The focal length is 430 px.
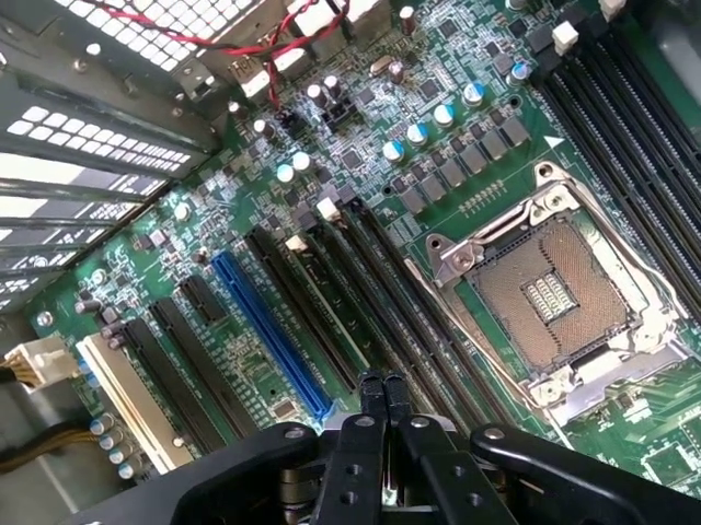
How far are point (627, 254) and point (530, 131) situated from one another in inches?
2.63

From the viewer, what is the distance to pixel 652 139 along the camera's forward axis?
175 mm

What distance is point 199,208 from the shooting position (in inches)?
8.37

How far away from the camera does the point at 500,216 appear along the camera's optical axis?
0.187m

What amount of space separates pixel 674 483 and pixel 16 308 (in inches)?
13.10

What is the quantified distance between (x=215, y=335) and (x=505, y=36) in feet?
0.633

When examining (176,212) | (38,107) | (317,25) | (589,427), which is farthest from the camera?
(176,212)

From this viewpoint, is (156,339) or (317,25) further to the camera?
(156,339)

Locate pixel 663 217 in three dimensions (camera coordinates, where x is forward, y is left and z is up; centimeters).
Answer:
(17.5, -12.9, 2.1)

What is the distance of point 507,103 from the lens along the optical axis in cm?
18.6

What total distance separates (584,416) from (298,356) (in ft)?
0.436

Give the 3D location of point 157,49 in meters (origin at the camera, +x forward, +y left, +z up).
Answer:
(0.154, 0.070, 0.079)

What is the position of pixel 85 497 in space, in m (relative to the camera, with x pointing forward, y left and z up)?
(0.211, 0.131, -0.114)

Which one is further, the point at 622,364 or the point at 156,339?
the point at 156,339

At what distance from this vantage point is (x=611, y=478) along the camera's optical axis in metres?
0.083

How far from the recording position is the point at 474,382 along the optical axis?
0.193m

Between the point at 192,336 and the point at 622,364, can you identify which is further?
the point at 192,336

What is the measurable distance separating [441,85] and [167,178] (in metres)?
0.133

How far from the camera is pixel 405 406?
12.9cm

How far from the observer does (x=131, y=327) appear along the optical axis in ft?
0.695

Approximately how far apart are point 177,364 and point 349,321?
9.9 centimetres

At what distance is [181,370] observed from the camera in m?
0.221

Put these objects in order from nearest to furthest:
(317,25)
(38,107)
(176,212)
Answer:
(38,107)
(317,25)
(176,212)
